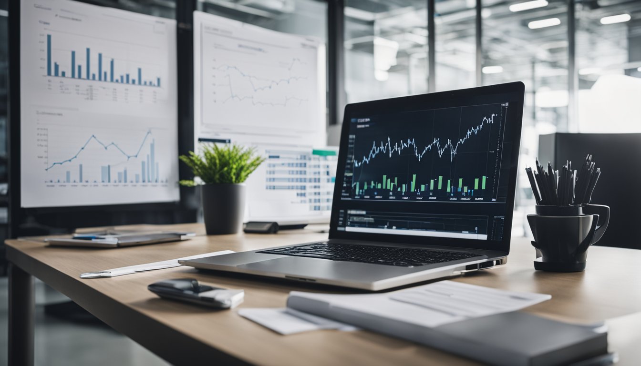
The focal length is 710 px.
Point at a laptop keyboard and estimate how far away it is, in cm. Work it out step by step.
Pixel: (371, 254)
Edges: (259, 252), (475, 256)
Size in pixels = √((475 − 259)² + (256 − 252)²) = 216 px
True size ≈ 28.5 cm
Distance from the camera = focal length × true size / size in pixels = 710 × 28.5 / 216 = 93.7 cm
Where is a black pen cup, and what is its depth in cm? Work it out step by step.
Pixel: (566, 234)
Edges: (534, 261), (607, 206)
Size in pixels = √((607 − 534)² + (261 − 206)²) = 91 px
True size ≈ 11.6 cm
Distance from the camera = focal length × true size / size in pixels = 710 × 11.6 / 91 = 90.5 cm
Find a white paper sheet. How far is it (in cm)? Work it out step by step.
Pixel: (430, 302)
Edges: (290, 294), (551, 296)
Size in pixels = √((551 − 290)² + (296 − 294)²) = 261 px
True size ≈ 25.2 cm
Distance from the camera = focal length × true size / size in pixels = 710 × 25.2 / 261 = 68.6 cm
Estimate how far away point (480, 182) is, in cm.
98.7
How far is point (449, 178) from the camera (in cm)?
102.5
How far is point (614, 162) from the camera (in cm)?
132.5
